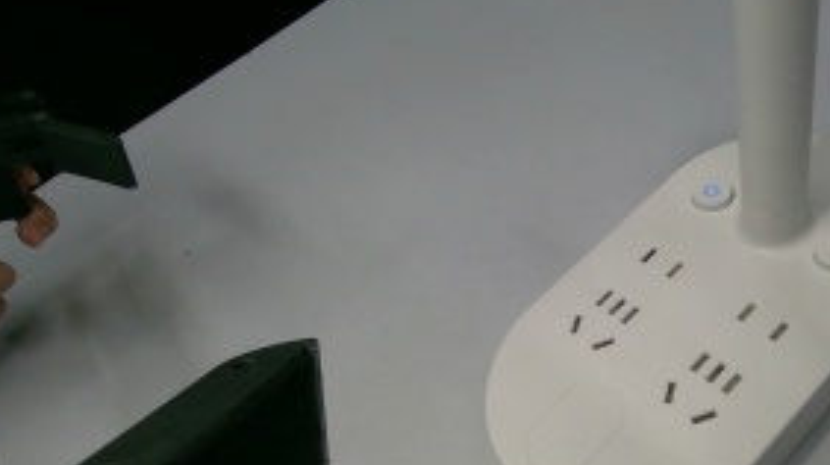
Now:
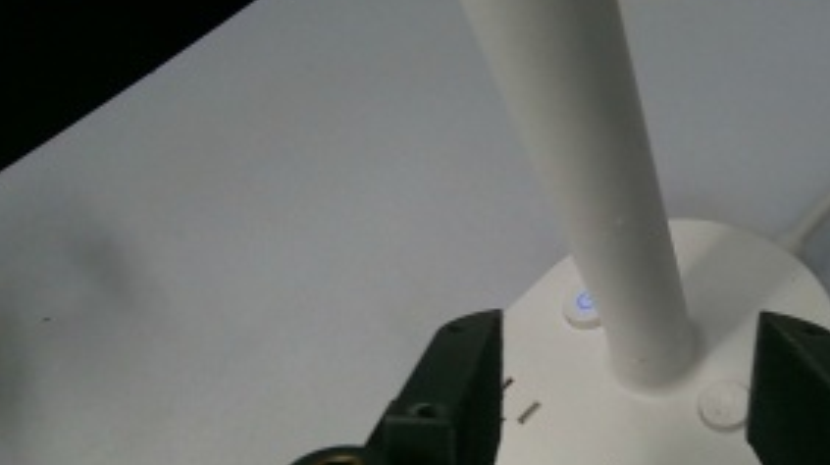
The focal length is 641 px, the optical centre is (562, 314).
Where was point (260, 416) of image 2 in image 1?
[410, 312]
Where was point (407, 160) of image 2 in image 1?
[513, 114]
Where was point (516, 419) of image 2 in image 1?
[665, 275]
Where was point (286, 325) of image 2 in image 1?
[422, 243]
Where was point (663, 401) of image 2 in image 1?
[785, 255]
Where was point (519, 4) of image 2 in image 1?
out of view
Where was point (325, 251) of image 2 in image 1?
[448, 186]
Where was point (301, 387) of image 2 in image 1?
[445, 288]
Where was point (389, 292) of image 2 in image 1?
[514, 214]
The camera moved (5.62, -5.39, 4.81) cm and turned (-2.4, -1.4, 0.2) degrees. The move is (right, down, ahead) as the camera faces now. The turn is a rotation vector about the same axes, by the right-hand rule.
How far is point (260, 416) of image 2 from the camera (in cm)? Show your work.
Match in image 1: (410, 312)
Lens distortion: small
Corrected for the turn = (410, 312) rotated by (2.4, 1.4, -0.2) degrees = (426, 286)
Parallax in x = 426 − 260 = 166 px
Pixels from centre = 426 − 562 = -136 px
Depth = (focal length × move right − pixels from centre × move ahead) ÷ parallax = (641 × 5.62 − (-136) × 4.81) ÷ 166 = (3602.42 − (-654.16)) ÷ 166 = 4256.58 ÷ 166 = 25.6 cm
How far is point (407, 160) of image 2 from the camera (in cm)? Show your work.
Match in image 1: (513, 114)
Lens distortion: small
Corrected for the turn = (513, 114) rotated by (2.4, 1.4, -0.2) degrees = (527, 85)
Parallax in x = 527 − 407 = 120 px
Pixels from centre = 527 − 562 = -35 px
Depth = (focal length × move right − pixels from centre × move ahead) ÷ parallax = (641 × 5.62 − (-35) × 4.81) ÷ 120 = (3602.42 − (-168.35)) ÷ 120 = 3770.77 ÷ 120 = 31.4 cm
